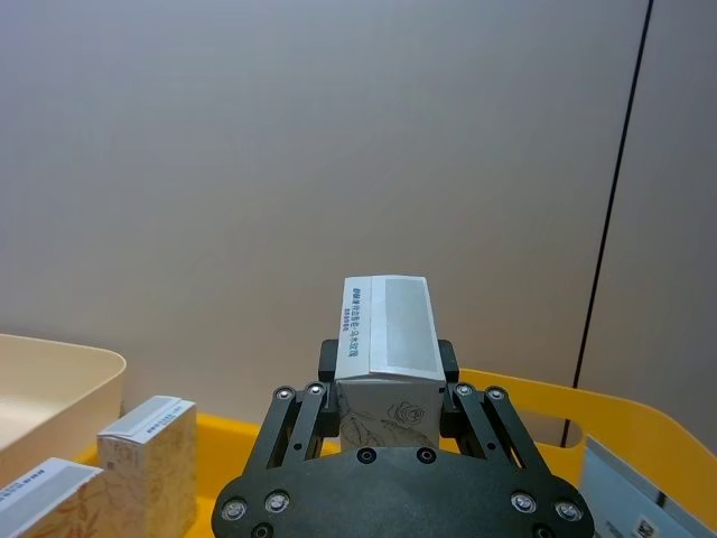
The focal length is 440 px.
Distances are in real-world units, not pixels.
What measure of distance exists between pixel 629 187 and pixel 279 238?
32.8 centimetres

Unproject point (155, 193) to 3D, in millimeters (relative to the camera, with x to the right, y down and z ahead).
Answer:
(-207, -76, 443)

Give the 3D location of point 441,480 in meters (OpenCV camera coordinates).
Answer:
(0.021, 0.055, 0.114)

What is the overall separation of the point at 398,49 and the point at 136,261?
0.335 metres

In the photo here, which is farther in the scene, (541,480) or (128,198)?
(128,198)

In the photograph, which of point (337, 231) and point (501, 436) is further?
point (337, 231)

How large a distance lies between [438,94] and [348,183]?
0.377ft

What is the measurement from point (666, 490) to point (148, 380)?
499 millimetres

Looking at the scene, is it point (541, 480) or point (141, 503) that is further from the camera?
point (141, 503)

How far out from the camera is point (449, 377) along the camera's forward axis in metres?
0.153

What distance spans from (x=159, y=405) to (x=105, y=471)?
0.172ft

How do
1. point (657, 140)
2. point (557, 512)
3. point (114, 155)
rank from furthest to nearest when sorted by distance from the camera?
point (114, 155), point (657, 140), point (557, 512)

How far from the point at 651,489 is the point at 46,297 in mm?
553

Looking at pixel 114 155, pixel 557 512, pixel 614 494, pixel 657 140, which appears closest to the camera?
pixel 557 512

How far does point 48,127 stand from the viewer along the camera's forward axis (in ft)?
1.460

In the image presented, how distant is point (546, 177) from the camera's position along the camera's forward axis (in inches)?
15.80

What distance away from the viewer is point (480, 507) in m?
0.107

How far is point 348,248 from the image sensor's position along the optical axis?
0.430 m

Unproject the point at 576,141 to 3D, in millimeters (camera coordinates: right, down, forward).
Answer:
(195, -115, 394)

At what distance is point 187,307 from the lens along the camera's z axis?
458 millimetres

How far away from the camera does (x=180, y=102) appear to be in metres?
0.427

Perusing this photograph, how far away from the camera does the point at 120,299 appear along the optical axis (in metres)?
0.466

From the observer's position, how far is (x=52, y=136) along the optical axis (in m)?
0.446
